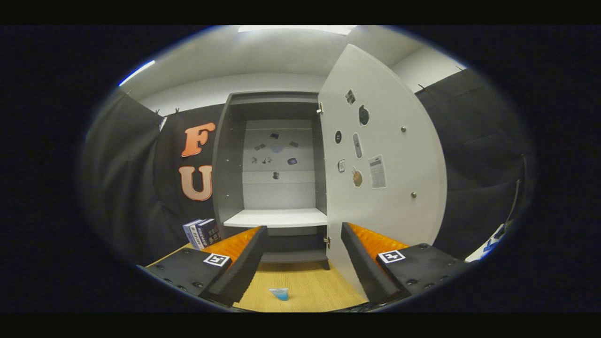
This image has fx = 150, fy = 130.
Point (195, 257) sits 66 mm from the camera.
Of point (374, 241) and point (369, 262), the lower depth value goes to point (369, 262).
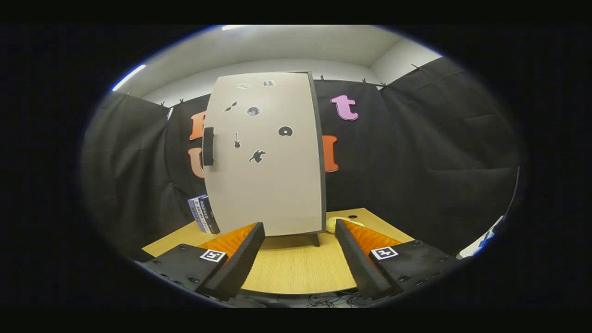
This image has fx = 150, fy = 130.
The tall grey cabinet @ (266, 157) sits 455 mm from the camera.
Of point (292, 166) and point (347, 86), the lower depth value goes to point (292, 166).
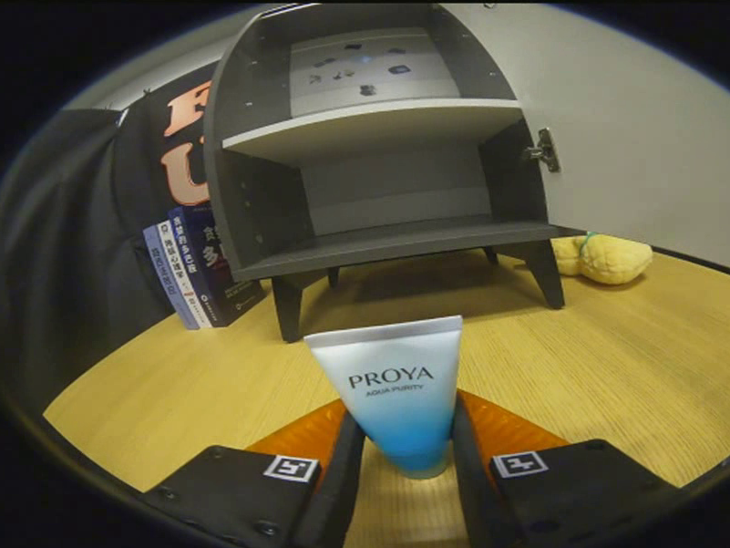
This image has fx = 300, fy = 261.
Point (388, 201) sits 438 mm from the camera.
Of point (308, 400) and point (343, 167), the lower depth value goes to point (308, 400).
